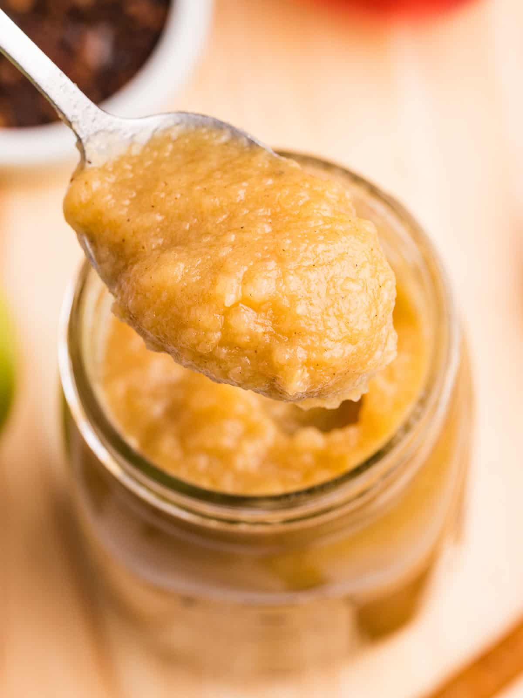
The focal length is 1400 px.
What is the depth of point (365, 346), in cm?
21.6
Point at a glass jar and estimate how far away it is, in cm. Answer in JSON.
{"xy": [290, 537], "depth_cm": 25.7}
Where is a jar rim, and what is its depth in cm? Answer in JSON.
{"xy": [262, 503], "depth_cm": 24.1}
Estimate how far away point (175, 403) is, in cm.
26.1
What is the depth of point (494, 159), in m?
0.354
